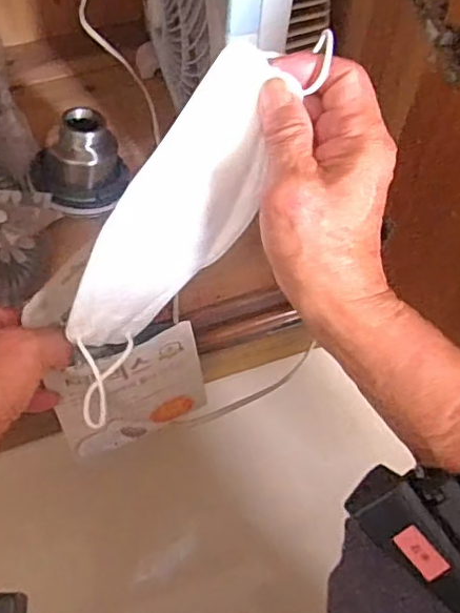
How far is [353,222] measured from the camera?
11.23 inches

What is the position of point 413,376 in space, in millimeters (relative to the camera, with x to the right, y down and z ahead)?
(86, 32, 298)

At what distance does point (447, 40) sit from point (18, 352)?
12.40 inches

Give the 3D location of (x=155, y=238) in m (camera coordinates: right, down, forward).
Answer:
(-0.042, -0.038, 0.339)

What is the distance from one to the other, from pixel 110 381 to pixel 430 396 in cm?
20.3

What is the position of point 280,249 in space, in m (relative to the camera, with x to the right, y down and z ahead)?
(0.024, -0.028, 0.292)

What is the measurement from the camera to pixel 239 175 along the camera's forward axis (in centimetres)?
32.5

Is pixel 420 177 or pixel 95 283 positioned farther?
pixel 420 177

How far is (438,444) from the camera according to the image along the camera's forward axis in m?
0.299

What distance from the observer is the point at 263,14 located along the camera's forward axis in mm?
417

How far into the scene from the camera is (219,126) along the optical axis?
30.1 cm

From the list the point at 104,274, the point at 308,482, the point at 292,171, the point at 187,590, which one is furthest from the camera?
the point at 187,590

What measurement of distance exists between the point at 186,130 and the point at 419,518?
0.684 ft

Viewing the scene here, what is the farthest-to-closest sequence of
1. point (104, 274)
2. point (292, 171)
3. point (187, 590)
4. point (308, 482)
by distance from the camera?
point (187, 590) → point (308, 482) → point (104, 274) → point (292, 171)

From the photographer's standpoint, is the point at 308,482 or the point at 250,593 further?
the point at 250,593

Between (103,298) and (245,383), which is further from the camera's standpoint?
(245,383)

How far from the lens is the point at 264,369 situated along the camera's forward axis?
705mm

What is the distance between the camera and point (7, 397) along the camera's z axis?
12.86 inches

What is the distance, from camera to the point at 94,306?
0.361m

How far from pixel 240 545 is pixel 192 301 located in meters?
0.542

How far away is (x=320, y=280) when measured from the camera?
29.0 centimetres

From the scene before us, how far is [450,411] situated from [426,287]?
0.226 meters

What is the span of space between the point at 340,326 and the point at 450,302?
0.224m
